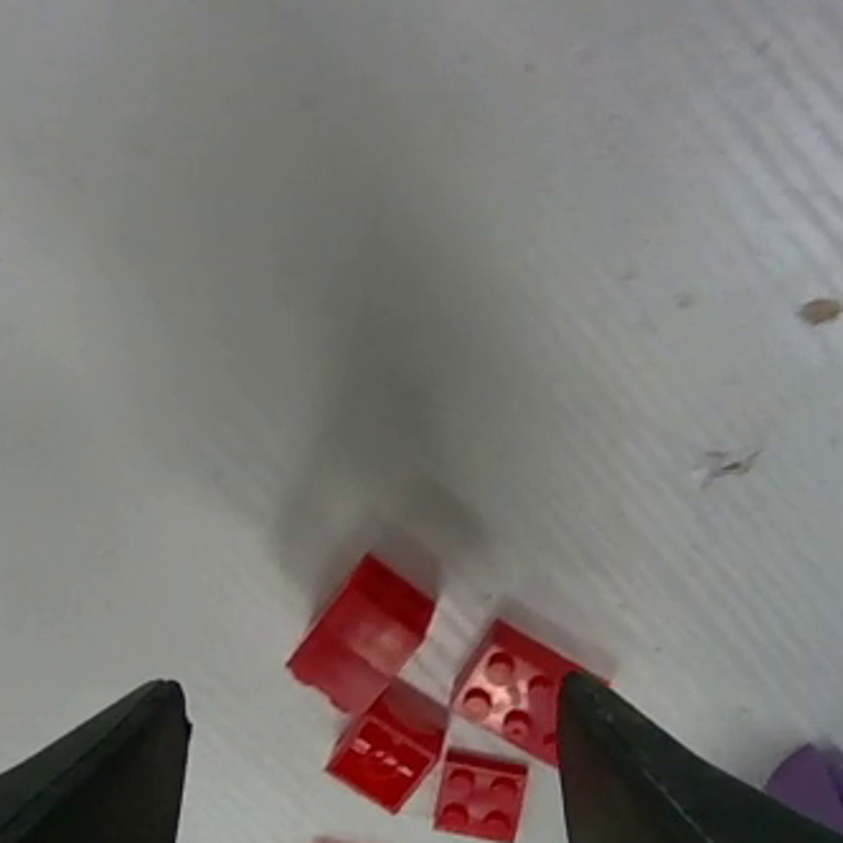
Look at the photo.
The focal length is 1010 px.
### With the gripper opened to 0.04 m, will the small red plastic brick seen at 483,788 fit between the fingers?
Yes.

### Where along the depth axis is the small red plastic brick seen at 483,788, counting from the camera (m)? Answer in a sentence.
The estimated depth of the small red plastic brick seen at 483,788 from the camera is 0.188 m.

